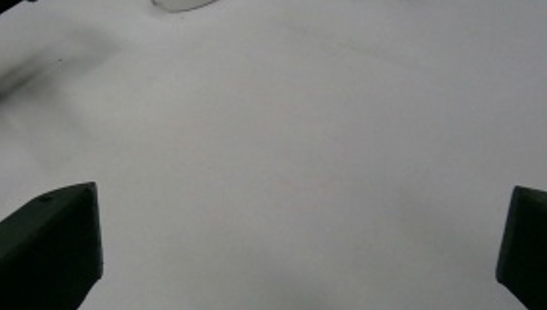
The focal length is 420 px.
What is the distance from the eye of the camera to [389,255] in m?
0.19

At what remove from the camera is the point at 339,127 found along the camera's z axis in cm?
24.2

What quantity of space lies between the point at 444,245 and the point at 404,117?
7.9cm

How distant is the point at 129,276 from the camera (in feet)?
0.71

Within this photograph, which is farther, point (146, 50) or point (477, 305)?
point (146, 50)

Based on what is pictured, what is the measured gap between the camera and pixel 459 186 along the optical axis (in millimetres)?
199

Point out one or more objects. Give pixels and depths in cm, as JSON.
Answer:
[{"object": "sheet", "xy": [306, 125], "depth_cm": 24.9}]

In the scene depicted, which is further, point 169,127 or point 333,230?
point 169,127

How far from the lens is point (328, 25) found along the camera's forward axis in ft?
1.00

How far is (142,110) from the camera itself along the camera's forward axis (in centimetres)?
30.1

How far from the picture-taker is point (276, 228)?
0.692 feet

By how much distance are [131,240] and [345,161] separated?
12.7cm

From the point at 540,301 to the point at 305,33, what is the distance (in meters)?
0.25

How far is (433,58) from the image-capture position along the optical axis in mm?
256

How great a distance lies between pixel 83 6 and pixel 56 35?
0.162ft

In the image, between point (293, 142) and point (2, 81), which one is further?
point (2, 81)

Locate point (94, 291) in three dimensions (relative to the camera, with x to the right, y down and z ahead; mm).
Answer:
(-95, 73, 215)

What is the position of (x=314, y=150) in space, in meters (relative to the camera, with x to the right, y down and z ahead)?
(0.023, -0.003, 0.236)
